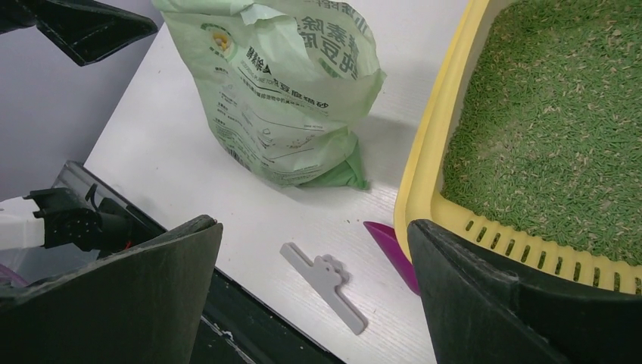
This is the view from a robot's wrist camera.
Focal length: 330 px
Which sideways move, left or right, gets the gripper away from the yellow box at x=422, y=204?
left
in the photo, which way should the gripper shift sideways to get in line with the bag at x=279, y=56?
left
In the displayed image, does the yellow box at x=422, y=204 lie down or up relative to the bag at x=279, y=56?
down
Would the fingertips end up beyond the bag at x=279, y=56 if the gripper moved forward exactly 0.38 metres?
yep
